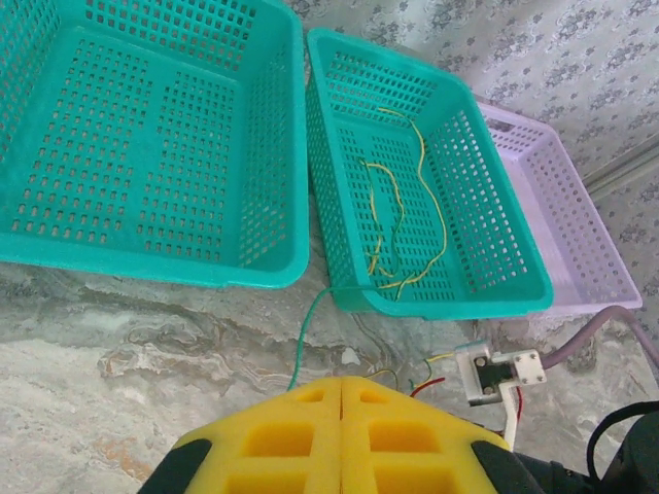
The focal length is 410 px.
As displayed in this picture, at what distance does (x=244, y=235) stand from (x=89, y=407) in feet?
0.617

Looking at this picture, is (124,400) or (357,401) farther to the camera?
(124,400)

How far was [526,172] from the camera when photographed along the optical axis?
29.43 inches

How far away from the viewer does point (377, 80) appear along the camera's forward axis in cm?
53.4

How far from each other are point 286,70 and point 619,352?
26.10 inches

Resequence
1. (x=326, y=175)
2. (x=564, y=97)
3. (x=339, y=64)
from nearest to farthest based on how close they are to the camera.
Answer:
(x=326, y=175)
(x=339, y=64)
(x=564, y=97)

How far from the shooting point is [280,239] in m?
0.336

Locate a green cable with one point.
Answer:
[301, 345]

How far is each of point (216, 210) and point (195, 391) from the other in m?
0.176

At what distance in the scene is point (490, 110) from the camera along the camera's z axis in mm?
633

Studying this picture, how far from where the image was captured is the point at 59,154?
0.363m

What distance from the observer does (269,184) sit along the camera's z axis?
380mm

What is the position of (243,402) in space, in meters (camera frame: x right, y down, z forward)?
(-0.079, 0.134, 0.348)

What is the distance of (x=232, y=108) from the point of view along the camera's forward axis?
484mm

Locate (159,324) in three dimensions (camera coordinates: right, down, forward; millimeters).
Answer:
(-150, 66, 343)

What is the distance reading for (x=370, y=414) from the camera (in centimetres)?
7.1

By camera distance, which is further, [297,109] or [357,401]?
[297,109]

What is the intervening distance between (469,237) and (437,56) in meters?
0.268
